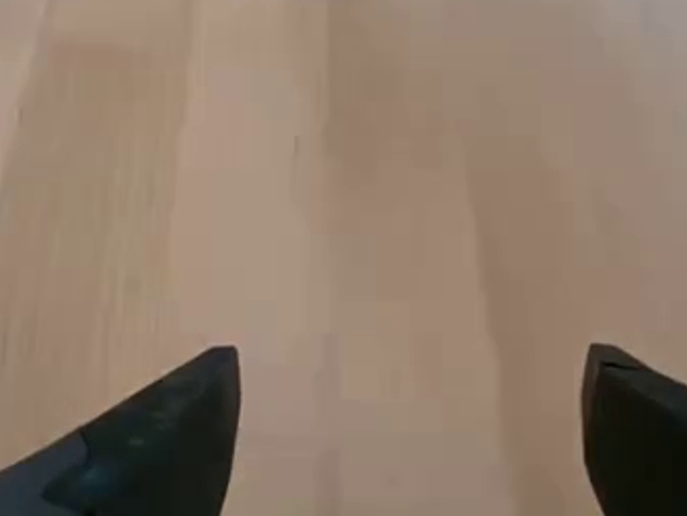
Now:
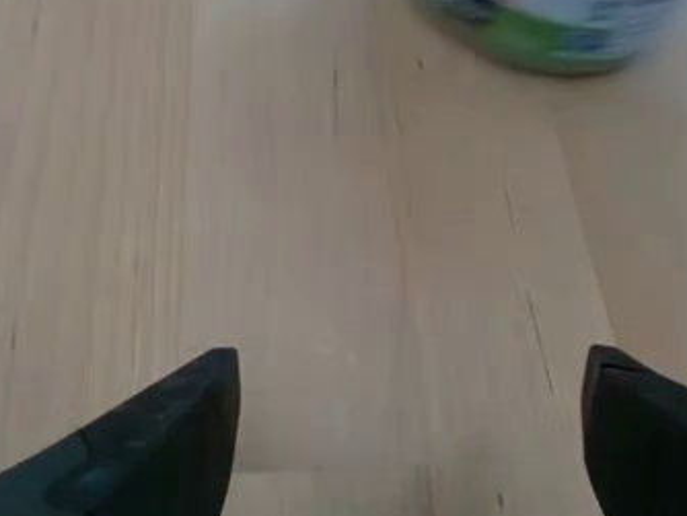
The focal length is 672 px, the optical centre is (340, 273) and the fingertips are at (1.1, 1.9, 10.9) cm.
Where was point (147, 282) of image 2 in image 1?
[138, 297]
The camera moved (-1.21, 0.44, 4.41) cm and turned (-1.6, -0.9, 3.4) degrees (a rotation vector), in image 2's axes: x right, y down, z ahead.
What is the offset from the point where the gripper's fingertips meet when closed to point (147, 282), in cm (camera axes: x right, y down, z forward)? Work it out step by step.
Same point in image 1: (138, 297)
Lens distortion: small
With the camera's turn undone = (138, 297) rotated by (1.6, 0.9, -3.4) degrees = (151, 290)
Parallax in y = 290 - 282 = 8 px, too small to triangulate
Depth by eye ≈ 14.1 cm
Right of the camera = (x - centre x) × depth / focal length = (147 - 340) × 14.1 / 672 = -4.0 cm
Down from the camera = (y - centre y) × depth / focal length = (282 - 273) × 14.1 / 672 = 0.2 cm
From the fingertips = (right, down, depth) - fingertips = (-4.0, 0.2, 14.1) - (1.1, 1.9, 10.9) = (-5.1, -1.7, 3.2) cm
Between the fingers? no
